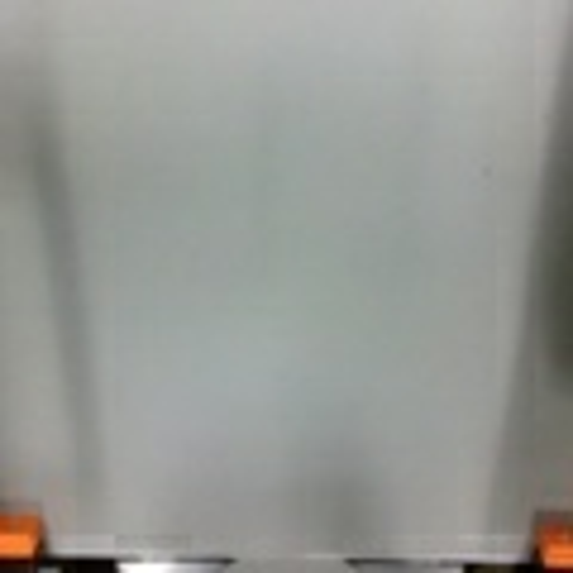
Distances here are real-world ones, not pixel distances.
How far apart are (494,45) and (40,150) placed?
0.194 metres

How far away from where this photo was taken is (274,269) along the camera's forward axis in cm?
33.1

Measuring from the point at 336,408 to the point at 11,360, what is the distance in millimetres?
158

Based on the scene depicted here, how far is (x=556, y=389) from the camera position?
0.355 meters

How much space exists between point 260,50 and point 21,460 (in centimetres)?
23.4

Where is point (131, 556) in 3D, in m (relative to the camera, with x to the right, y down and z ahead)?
(-0.096, 0.134, 0.395)

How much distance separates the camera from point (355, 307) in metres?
0.339

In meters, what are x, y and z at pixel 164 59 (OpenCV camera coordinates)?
(-0.059, -0.102, 0.298)

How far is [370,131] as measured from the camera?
0.308m

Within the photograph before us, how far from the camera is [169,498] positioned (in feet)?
1.247

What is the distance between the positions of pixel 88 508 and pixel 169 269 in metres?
0.142

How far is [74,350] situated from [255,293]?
9.2 cm

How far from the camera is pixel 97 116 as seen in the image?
1.008 feet

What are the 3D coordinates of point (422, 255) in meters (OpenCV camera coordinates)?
(0.051, -0.024, 0.329)

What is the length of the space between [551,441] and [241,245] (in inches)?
7.24

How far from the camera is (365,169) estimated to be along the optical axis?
12.37 inches

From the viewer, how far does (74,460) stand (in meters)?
0.371

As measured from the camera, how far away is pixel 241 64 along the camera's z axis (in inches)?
11.73
